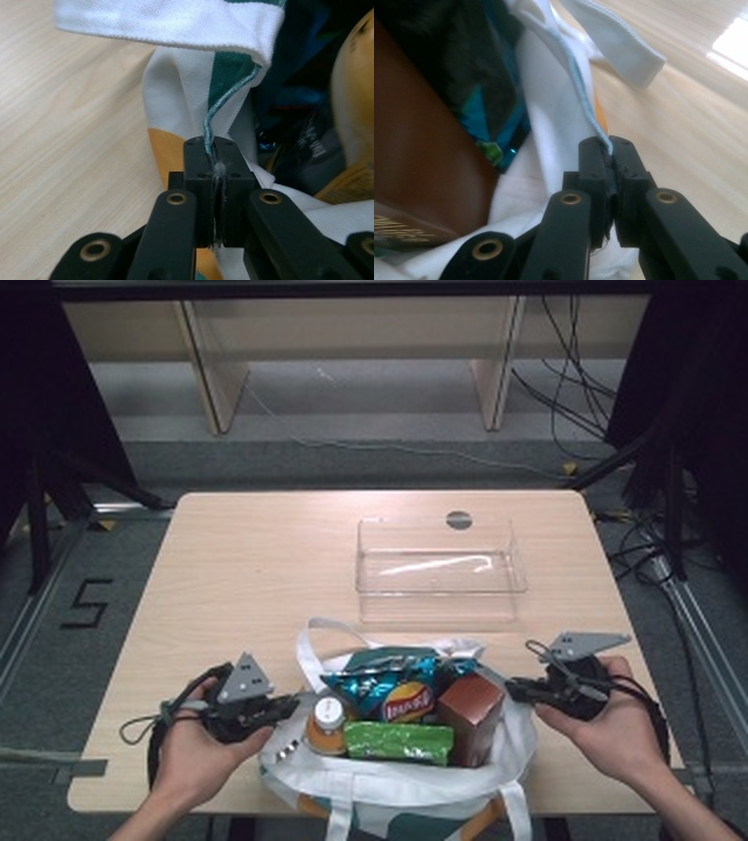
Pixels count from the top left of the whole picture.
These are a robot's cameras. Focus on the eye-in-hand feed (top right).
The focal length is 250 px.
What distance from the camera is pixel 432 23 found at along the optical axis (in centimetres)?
9.6

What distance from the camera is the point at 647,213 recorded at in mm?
67

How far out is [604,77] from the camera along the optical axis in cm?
22.8

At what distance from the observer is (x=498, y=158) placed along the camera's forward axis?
17.0cm

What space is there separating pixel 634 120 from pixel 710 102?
66 millimetres

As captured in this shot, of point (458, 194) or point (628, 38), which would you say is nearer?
point (458, 194)

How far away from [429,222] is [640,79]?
0.176 metres

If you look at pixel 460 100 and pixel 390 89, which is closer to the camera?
pixel 390 89

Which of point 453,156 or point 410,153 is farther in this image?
point 453,156

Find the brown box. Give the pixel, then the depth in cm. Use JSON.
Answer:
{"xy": [397, 134], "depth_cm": 9.5}

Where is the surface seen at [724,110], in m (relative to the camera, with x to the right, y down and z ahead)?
(0.133, -0.024, 0.197)

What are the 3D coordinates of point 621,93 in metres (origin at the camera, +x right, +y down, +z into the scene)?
(0.053, -0.040, 0.218)

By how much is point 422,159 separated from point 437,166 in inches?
0.40

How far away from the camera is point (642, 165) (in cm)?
8.3

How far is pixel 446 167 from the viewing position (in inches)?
4.89

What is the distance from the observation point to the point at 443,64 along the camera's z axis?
0.109m

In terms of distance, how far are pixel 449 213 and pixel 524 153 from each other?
6.4 centimetres

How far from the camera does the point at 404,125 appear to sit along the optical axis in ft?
0.323
